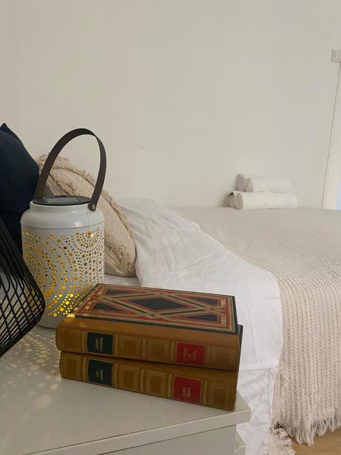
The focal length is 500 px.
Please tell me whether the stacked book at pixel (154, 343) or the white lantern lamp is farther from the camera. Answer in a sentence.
I'd go with the white lantern lamp.
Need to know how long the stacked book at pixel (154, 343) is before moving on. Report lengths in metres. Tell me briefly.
Maybe 0.227 m.
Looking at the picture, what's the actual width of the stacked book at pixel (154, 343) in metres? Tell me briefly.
roughly 0.129 m
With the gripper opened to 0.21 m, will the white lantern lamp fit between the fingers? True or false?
true
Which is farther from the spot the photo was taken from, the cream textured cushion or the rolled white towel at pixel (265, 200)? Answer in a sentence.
It's the rolled white towel.
